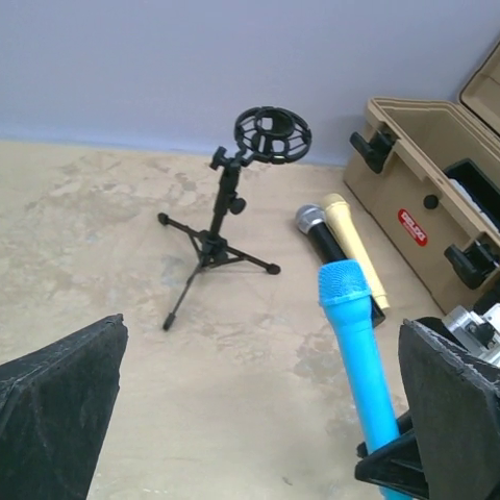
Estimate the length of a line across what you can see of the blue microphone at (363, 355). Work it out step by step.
Real size ≈ 16.5 cm
Edges: (334, 262), (391, 441)
Size in the image = √((391 - 334)² + (441 - 262)²) = 188 px
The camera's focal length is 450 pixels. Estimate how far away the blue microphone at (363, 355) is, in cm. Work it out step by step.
Distance from the camera = focal length · real size / size in the image = 450 · 16.5 / 188 = 39.5 cm
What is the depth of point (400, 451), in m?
0.38
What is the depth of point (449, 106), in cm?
88.1
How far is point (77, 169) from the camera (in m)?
0.69
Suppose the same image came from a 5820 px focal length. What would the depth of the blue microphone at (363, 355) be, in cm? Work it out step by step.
Distance from the camera = focal length · real size / size in the image = 5820 · 16.5 / 188 = 510.8 cm
